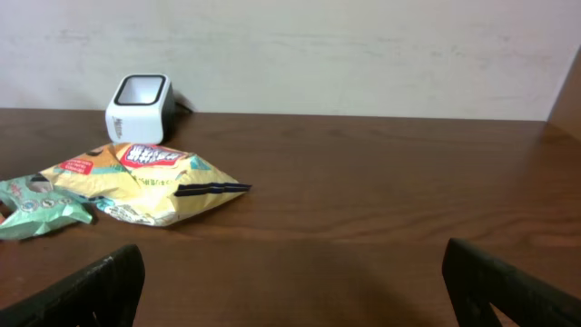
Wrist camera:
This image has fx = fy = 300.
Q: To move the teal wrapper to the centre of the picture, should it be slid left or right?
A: Right
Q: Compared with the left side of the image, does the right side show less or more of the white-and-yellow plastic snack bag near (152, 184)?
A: Less
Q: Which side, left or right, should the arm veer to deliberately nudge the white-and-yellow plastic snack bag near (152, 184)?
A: Left
